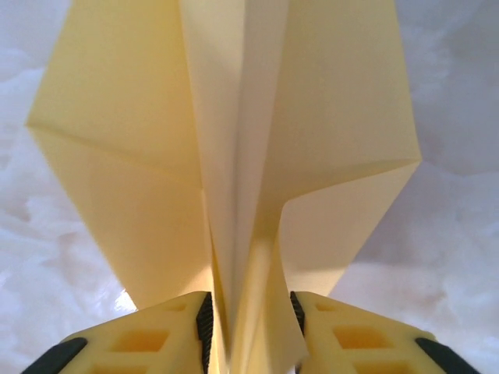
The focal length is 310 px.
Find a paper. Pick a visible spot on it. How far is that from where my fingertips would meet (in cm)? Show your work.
Where the fingertips would meet: pixel (251, 306), depth ~ 9.3 cm
Paper: pixel (210, 132), depth ~ 10.1 cm
Ahead = object depth - fingertip depth = 10.1 - 9.3 = 0.8 cm
Right of the fingertips ~ -1.3 cm
Down from the fingertips ~ -5.4 cm
Distance = sqrt(ahead**2 + right**2 + down**2) = sqrt(0.8**2 + (-1.3)**2 + (-5.4)**2) = 5.6 cm
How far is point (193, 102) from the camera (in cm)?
10.0
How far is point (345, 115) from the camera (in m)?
0.098
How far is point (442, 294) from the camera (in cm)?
10.9
